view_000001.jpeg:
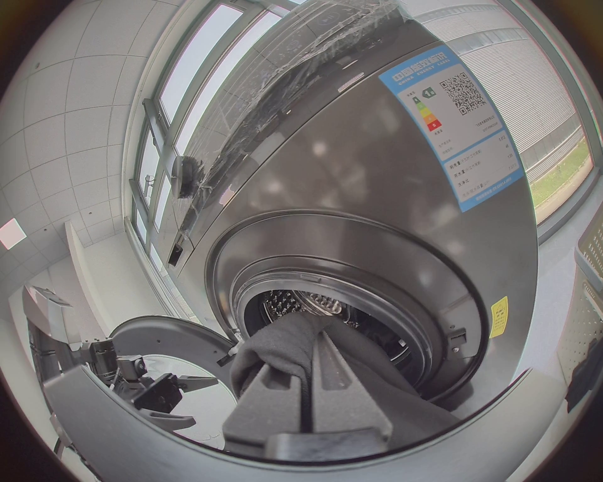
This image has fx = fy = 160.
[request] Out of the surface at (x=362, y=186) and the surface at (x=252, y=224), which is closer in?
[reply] The surface at (x=362, y=186)
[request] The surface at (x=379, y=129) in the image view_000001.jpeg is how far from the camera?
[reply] Approx. 89mm
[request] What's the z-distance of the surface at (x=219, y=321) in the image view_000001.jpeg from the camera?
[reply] Approx. 325mm
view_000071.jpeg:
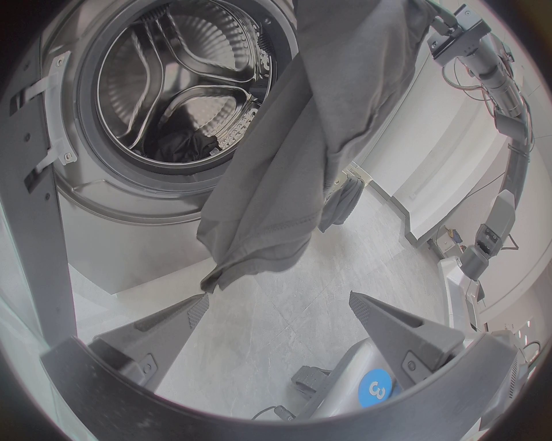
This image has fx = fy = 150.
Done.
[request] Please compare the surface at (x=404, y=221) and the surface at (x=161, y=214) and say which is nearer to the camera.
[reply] The surface at (x=161, y=214)
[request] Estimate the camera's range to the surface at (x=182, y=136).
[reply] Approx. 299mm
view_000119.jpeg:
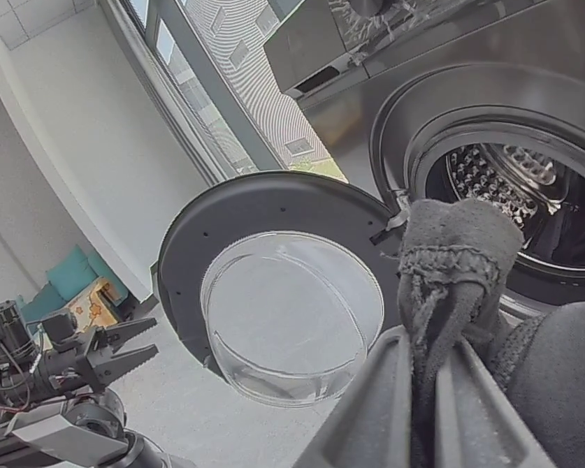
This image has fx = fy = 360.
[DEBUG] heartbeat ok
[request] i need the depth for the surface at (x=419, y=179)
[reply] Approx. 455mm
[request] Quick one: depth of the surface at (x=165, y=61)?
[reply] Approx. 3560mm
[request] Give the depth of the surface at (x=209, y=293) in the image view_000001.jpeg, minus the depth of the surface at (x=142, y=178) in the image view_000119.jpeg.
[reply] -3522mm
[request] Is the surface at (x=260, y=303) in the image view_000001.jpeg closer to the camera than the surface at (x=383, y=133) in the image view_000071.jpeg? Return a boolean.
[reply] True
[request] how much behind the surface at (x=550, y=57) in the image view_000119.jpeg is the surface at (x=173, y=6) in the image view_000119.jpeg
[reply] Approx. 2220mm
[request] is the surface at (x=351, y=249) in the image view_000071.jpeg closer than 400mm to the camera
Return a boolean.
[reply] False
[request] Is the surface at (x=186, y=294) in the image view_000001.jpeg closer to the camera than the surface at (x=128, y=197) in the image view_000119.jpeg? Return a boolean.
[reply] True
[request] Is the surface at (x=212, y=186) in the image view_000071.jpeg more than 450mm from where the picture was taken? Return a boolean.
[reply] False
